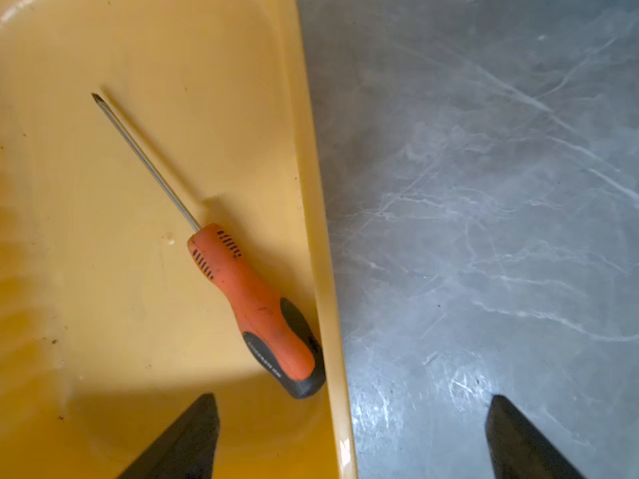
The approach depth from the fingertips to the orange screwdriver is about 5.0 cm.
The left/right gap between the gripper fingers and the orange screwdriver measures 2.9 cm left.
